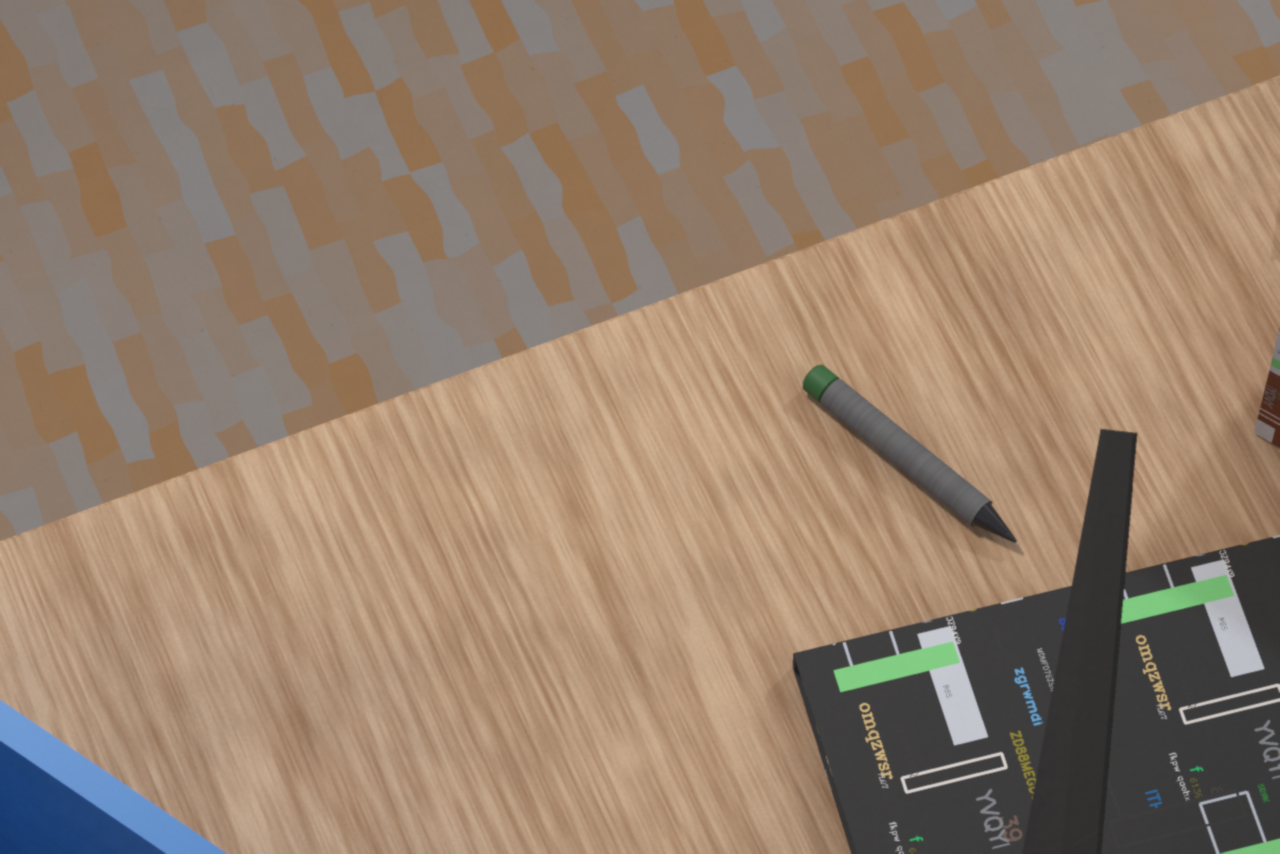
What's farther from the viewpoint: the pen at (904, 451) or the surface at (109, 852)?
the pen at (904, 451)
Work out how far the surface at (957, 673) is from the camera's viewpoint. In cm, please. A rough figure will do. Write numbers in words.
one hundred forty centimetres
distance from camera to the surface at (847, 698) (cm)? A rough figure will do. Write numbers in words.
one hundred thirty-nine centimetres
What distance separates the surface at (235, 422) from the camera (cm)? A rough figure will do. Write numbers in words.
two hundred fifty centimetres
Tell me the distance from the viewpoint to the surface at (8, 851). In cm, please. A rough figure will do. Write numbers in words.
one hundred twenty-nine centimetres
